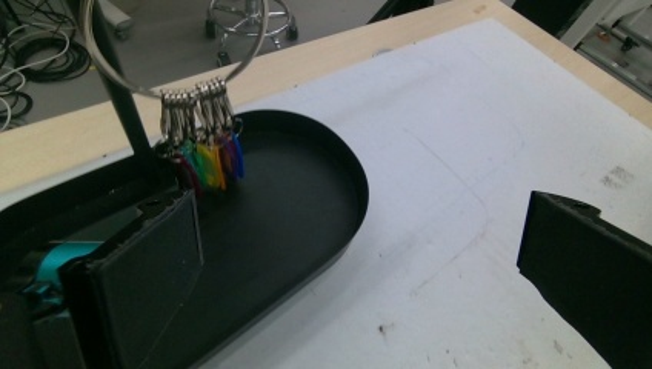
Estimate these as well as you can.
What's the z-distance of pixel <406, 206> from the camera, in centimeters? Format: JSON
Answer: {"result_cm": 31.1}
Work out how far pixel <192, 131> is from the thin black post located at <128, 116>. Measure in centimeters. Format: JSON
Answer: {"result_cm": 3.8}
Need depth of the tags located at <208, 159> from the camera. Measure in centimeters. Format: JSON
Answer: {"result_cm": 24.5}
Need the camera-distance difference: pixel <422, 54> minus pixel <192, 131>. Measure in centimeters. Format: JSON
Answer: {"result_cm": 22.8}
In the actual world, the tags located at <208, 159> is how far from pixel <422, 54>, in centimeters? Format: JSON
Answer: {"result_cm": 33.8}
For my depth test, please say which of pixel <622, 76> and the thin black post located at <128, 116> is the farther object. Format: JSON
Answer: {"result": "pixel <622, 76>"}
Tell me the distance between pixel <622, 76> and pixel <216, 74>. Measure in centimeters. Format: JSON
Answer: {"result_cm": 214.2}
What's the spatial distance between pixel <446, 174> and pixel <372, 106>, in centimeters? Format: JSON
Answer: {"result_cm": 11.0}
